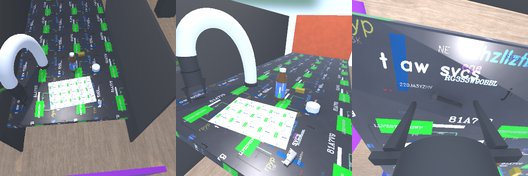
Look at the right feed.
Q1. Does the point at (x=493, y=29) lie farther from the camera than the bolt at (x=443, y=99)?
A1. yes

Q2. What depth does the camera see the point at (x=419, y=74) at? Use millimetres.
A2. 131 mm, roughly.

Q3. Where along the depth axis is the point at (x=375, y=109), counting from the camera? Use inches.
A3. The point at (x=375, y=109) sits about 6.7 in away.

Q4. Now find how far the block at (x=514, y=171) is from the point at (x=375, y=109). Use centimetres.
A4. Estimated: 57.2 cm.

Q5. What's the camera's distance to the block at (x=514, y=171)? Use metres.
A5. Looks like 0.387 m.

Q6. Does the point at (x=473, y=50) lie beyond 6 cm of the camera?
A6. yes

